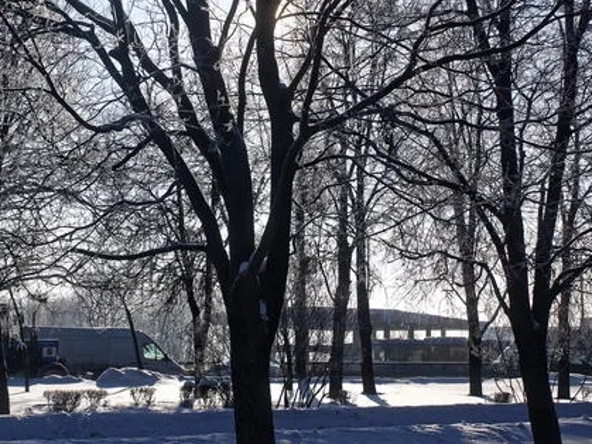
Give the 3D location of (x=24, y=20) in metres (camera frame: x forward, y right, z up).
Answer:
(8.55, -2.62, 1.94)

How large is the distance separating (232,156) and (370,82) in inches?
85.9

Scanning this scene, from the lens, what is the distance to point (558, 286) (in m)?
10.9

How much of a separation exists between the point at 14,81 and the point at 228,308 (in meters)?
3.32

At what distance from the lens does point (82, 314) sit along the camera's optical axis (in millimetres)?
23108

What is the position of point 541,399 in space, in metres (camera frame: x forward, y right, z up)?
(10.83, 2.90, -2.09)

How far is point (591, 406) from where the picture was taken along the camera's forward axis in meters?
18.0

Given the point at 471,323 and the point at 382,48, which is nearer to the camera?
the point at 382,48

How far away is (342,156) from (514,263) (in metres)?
2.76

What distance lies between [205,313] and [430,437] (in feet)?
28.5

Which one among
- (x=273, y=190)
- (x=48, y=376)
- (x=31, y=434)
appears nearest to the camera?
(x=273, y=190)

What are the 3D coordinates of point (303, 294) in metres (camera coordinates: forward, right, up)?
(18.83, 0.14, -1.51)

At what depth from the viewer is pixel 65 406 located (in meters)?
17.7

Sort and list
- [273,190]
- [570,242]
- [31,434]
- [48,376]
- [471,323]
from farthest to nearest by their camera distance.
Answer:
[48,376]
[471,323]
[31,434]
[570,242]
[273,190]

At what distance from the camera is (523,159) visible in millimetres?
11054

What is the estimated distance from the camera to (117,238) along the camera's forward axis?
36.9 feet

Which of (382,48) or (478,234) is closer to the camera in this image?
(382,48)

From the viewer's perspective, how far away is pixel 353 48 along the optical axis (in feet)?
40.8

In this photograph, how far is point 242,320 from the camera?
9.17m

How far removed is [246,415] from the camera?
9086 millimetres

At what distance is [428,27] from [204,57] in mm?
2232

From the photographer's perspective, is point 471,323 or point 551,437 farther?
point 471,323

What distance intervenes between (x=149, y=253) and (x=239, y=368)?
1.60 metres
